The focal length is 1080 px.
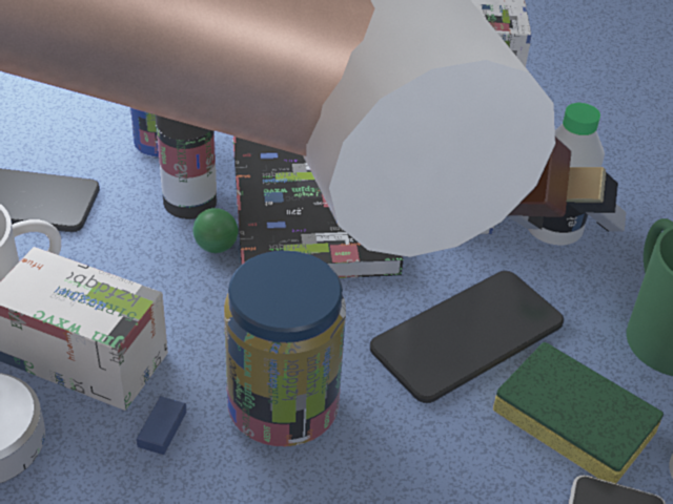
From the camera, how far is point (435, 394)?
33.32 inches

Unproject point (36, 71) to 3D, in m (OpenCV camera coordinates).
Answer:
(-0.108, -0.065, 0.387)

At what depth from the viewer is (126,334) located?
2.597ft

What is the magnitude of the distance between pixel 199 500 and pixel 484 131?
1.492ft

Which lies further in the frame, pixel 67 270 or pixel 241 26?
pixel 67 270

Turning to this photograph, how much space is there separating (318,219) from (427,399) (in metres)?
0.212

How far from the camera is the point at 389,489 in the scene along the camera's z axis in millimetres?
789

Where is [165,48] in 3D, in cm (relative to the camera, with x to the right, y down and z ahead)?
(-6.1, -7.2, 38.2)

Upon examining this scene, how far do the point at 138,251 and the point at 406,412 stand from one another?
0.944 ft

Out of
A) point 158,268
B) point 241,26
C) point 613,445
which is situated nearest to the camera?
point 241,26

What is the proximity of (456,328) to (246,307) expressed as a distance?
23.1 centimetres

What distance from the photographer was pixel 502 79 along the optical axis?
15.61 inches

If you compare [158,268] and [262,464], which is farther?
[158,268]

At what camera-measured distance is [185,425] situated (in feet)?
2.699

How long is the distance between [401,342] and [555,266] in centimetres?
17.9

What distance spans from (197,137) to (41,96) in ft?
0.894

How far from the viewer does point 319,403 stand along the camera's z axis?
78.5 centimetres

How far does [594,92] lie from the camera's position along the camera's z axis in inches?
46.13

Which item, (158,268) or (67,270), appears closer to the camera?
(67,270)

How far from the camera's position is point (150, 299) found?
0.818 meters

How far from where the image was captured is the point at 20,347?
0.832m

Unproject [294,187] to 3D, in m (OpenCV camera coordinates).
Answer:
(-0.039, -0.060, 1.003)

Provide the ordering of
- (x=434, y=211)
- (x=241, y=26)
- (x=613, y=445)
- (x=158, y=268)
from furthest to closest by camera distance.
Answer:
(x=158, y=268), (x=613, y=445), (x=434, y=211), (x=241, y=26)
